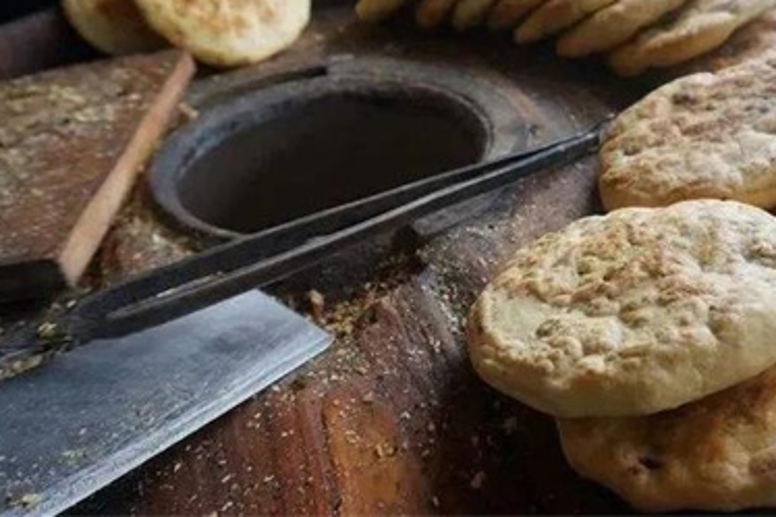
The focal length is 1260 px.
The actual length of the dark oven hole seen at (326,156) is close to 18.6 cm.
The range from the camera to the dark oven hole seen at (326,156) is 78.7 cm.
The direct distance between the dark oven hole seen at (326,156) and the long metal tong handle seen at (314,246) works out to 23.5 cm.
